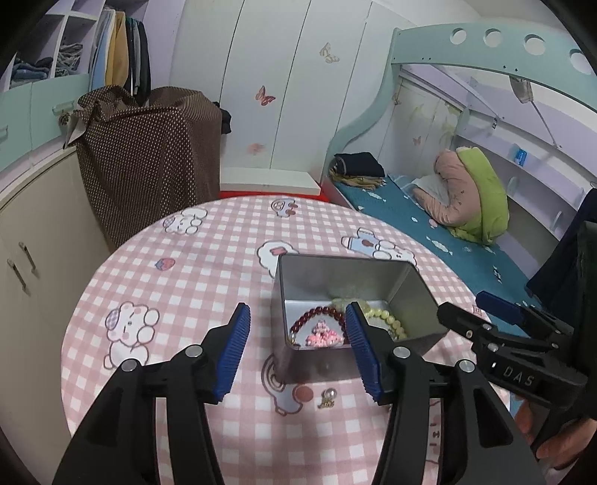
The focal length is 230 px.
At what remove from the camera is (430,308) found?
19.1 centimetres

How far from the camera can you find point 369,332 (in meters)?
0.09

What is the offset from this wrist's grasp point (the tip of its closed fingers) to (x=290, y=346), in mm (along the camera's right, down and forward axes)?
(-6, 25, 4)

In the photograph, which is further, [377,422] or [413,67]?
[413,67]

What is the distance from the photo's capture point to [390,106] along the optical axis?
136.0 cm

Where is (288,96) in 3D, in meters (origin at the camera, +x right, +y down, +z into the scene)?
(-0.070, -0.980, 1.232)

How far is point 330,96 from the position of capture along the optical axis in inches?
50.31

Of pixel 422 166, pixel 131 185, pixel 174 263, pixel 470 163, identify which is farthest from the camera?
pixel 422 166

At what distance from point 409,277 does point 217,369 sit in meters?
0.22

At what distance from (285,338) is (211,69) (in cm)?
152.3

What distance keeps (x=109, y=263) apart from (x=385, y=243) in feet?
1.41

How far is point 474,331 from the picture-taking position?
0.11m

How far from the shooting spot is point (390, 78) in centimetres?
119.2

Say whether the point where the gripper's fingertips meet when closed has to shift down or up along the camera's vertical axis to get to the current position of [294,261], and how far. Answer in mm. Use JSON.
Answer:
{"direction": "up", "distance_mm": 25}

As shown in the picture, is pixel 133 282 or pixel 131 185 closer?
pixel 133 282

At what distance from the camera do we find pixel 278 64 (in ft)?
3.54

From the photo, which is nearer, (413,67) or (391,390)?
(391,390)

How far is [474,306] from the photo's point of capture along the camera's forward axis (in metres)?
0.29

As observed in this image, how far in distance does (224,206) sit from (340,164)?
1.18 m

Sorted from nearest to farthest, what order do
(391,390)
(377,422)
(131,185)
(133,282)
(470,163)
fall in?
(391,390), (377,422), (133,282), (131,185), (470,163)

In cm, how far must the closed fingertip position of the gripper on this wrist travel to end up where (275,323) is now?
6.4

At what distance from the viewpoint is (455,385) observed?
5.5 cm

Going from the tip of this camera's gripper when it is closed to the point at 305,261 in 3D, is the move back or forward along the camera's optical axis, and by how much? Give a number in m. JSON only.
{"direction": "forward", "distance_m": 0.082}

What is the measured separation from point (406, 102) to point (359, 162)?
68.1cm

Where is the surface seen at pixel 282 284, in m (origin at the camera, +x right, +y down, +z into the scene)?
(-0.013, 0.026, 0.173)

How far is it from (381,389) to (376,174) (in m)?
1.54

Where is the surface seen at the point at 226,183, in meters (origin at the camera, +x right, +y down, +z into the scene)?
(-0.420, -0.382, 1.234)
